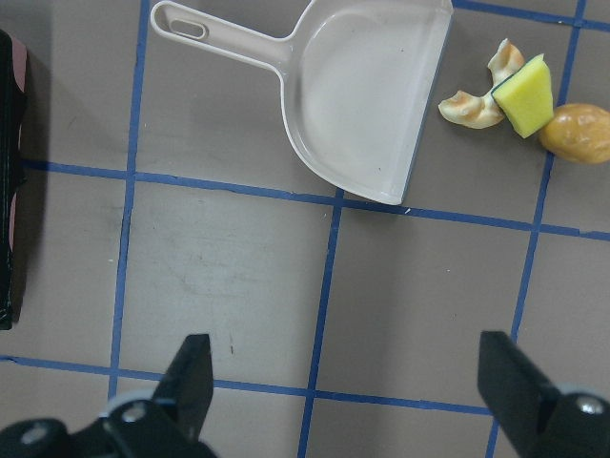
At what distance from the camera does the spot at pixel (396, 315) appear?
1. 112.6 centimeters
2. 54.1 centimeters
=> 2
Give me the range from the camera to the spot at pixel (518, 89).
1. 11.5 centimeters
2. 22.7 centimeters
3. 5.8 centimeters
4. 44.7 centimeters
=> 4
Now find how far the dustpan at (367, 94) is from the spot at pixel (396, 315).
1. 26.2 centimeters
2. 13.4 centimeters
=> 1
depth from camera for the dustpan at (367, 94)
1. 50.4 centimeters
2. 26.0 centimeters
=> 1
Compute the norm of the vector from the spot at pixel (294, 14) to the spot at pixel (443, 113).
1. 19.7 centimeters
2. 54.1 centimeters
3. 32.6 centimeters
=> 1
